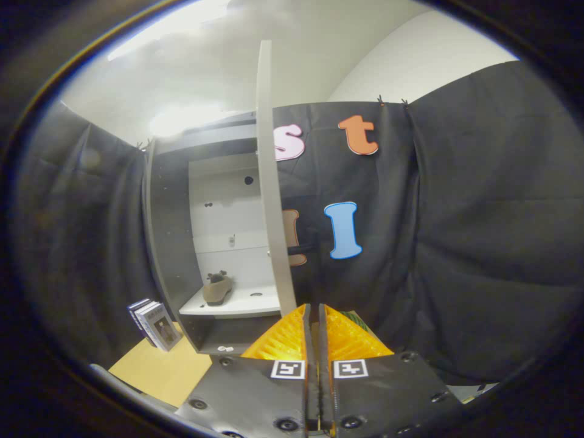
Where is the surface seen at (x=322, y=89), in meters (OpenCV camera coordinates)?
(0.319, -1.896, 1.993)

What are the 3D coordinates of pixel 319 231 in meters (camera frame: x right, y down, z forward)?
(0.124, 0.064, 0.893)

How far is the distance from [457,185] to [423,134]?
344 mm

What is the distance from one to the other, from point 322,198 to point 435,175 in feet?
1.729

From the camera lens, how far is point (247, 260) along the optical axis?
780mm

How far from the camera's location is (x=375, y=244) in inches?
33.05

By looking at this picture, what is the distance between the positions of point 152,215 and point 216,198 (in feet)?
1.069

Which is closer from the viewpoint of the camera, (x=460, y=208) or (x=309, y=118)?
(x=460, y=208)

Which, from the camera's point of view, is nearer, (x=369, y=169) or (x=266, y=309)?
(x=266, y=309)

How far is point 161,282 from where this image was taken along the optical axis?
0.454m

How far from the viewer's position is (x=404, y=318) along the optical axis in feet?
2.775

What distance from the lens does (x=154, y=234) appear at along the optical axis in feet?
1.536

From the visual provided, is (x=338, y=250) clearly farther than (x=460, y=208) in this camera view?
Yes

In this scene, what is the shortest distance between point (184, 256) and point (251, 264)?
274 mm

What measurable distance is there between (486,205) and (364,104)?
810 mm

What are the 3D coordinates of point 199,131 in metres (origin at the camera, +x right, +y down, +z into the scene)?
(-0.279, -0.292, 0.487)

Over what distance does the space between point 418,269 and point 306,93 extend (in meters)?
2.577

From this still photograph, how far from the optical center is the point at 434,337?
653mm

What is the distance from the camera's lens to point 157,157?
0.488 metres

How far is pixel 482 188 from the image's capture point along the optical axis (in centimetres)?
44.4

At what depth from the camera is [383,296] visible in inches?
33.82
